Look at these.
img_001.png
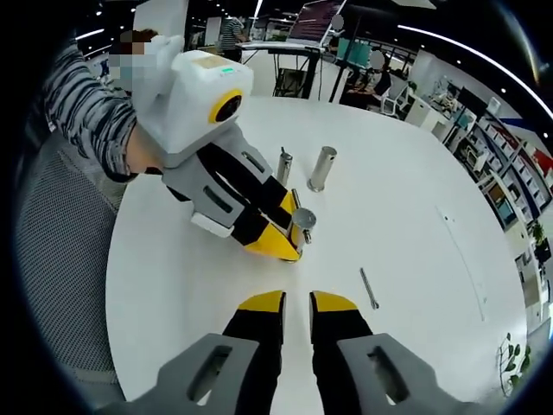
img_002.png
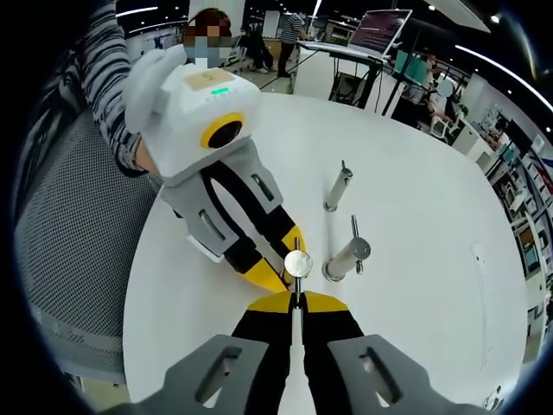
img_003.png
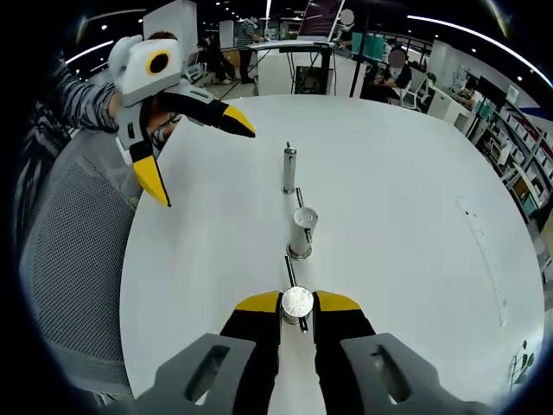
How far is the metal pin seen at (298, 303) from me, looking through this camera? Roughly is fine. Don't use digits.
Ten centimetres.
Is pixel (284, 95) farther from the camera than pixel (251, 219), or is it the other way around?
Pixel (284, 95).
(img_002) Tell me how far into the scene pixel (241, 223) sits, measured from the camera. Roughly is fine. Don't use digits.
Twenty centimetres.
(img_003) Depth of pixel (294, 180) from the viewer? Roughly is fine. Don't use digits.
Twenty-two centimetres.
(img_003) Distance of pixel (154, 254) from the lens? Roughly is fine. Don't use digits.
Seventeen centimetres.
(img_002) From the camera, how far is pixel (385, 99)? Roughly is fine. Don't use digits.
One hundred forty-seven centimetres.
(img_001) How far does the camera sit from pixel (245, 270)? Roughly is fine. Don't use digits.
Seventeen centimetres.
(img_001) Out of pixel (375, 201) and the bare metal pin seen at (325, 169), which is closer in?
The bare metal pin seen at (325, 169).
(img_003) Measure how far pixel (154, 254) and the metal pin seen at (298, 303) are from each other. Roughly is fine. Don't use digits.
Eighteen centimetres.
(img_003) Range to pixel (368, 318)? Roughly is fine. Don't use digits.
Fifteen centimetres.
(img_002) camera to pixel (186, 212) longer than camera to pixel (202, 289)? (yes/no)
No.
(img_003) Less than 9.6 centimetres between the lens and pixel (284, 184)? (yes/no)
No.
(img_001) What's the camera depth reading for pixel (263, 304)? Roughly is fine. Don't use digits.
Nine centimetres.
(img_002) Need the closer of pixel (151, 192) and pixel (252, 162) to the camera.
Pixel (252, 162).
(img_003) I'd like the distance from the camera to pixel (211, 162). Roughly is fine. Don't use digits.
Twenty-seven centimetres.
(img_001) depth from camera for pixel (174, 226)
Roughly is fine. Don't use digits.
Eighteen centimetres.
